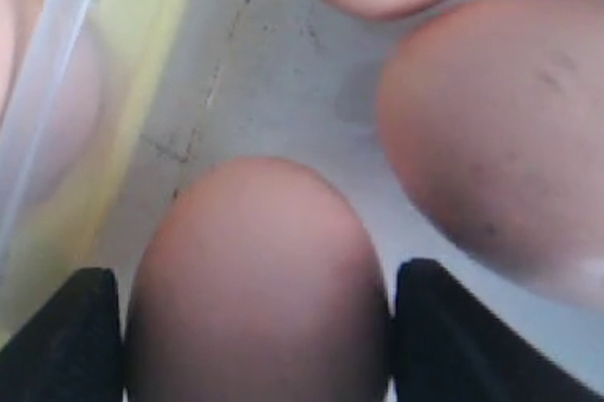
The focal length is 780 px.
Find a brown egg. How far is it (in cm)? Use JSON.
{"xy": [256, 341], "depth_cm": 9.9}
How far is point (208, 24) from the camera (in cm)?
15.6
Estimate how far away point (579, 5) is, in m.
0.111
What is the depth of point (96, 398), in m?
0.103
